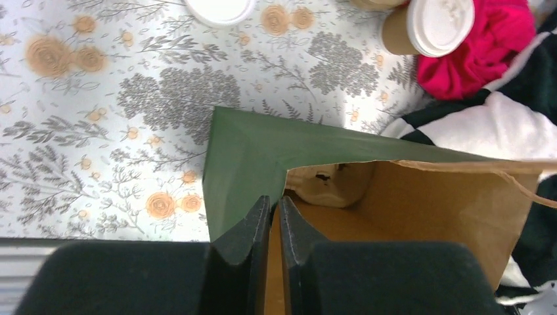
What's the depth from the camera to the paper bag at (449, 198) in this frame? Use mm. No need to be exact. About 284 millimeters
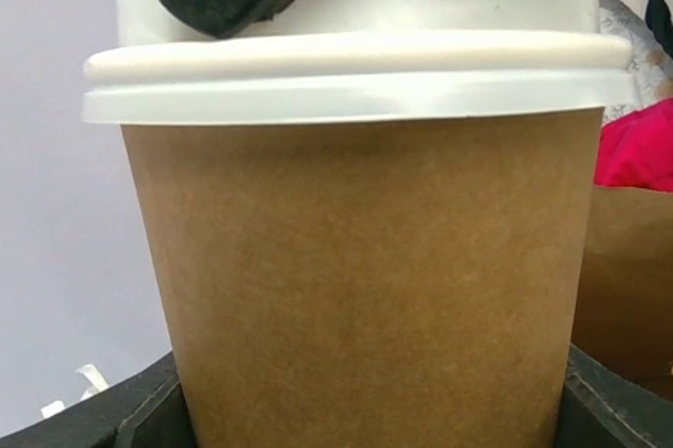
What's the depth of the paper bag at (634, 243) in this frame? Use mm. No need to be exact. About 272 millimeters
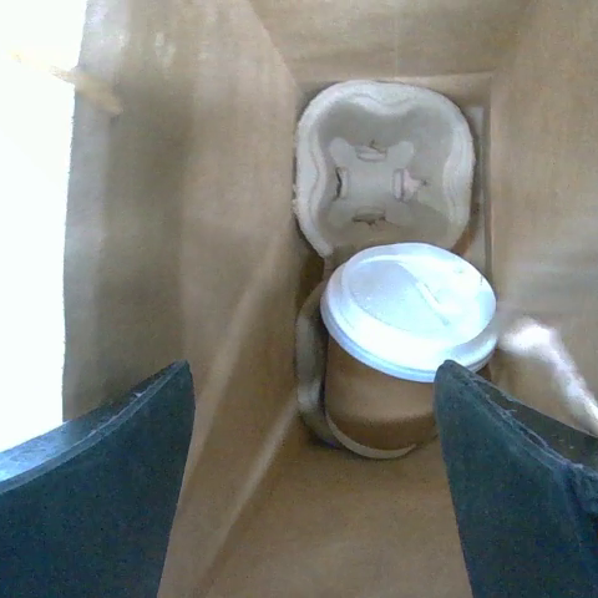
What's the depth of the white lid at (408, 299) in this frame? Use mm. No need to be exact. About 264 millimeters
